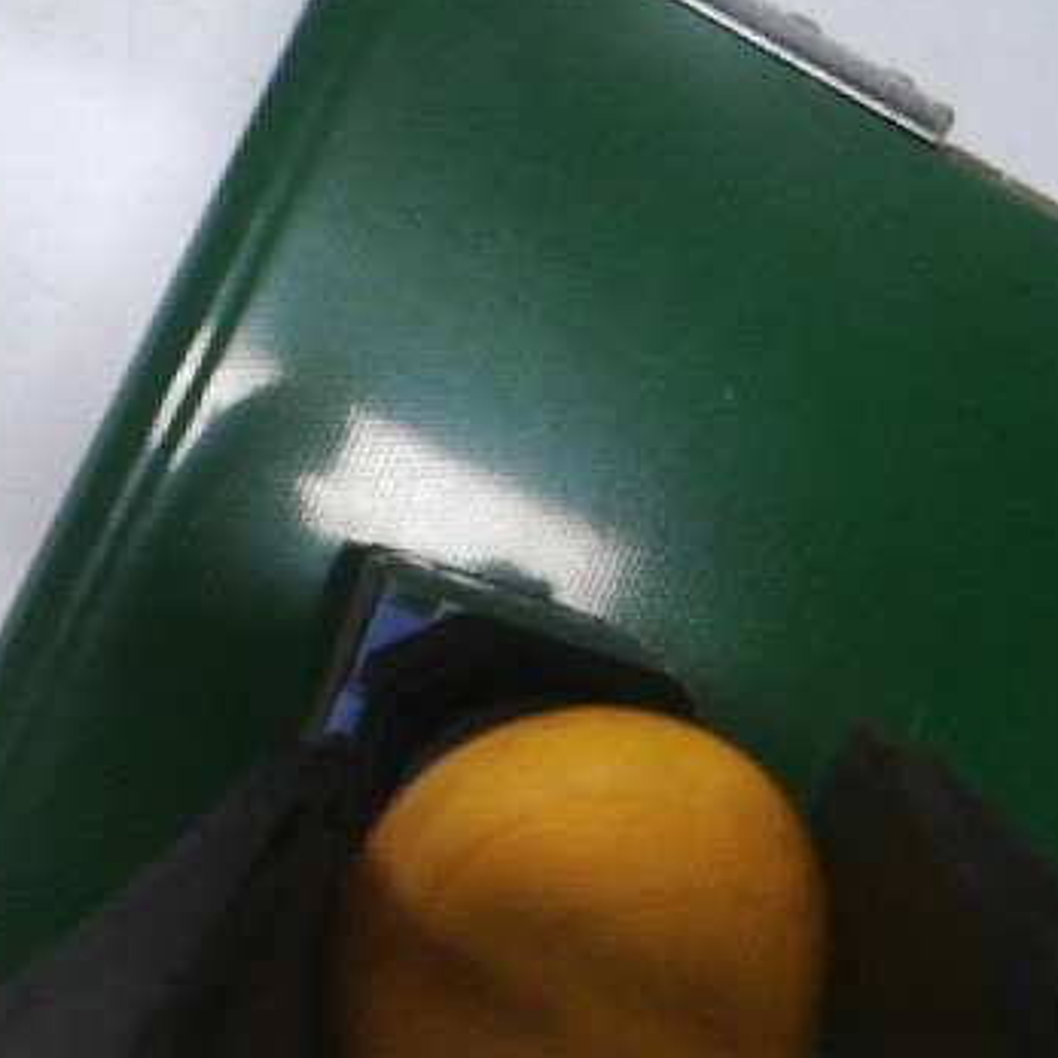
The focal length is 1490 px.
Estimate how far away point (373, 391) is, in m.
0.182
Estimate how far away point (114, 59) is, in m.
0.240
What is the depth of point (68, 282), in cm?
24.0
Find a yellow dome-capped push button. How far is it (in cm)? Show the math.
Location: (580, 974)
Endpoints: (339, 961), (824, 961)
Apparent size = 824 - 339 = 485 px
Real size ~ 3.8 cm
Depth = focal length * real size / apparent size = 1490 * 3.8 / 485 = 11.7 cm
